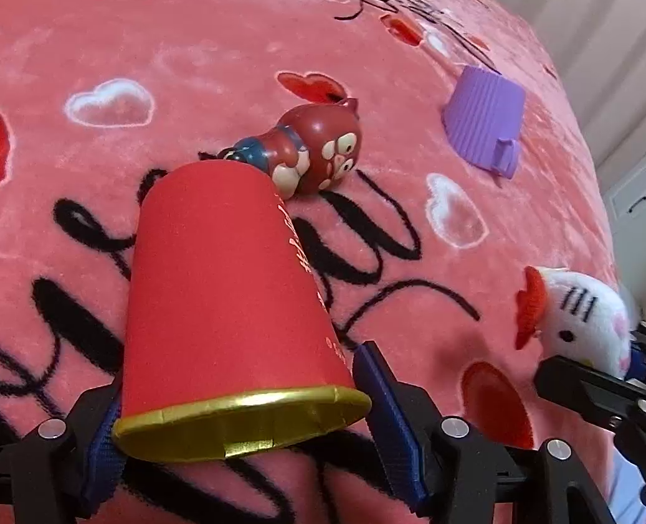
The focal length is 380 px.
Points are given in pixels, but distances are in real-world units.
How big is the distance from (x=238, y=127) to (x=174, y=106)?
37 millimetres

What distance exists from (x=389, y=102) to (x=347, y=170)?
11.4 cm

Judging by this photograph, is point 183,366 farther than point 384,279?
No

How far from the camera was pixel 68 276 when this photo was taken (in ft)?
0.39

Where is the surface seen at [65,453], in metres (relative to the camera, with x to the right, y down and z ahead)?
(-0.053, 0.042, 0.060)

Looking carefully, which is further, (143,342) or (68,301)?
(68,301)

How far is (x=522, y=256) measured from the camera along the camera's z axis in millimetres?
227

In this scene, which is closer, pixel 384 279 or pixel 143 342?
pixel 143 342

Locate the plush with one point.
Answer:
[579, 313]

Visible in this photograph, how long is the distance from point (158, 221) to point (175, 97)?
0.12 metres

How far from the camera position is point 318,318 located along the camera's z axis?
95 mm

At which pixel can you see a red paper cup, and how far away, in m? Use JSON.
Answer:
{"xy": [216, 282], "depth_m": 0.087}

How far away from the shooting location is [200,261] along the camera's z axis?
0.09 metres

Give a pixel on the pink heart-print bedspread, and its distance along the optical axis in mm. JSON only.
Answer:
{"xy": [5, 40], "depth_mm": 167}

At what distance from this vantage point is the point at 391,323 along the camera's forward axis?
0.542 ft

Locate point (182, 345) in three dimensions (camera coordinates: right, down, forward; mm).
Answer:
(-30, 18, 77)

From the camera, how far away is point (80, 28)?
19.6 centimetres

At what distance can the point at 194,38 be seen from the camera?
22.7 cm

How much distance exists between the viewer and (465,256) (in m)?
0.20

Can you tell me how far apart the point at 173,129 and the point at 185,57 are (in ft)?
0.25
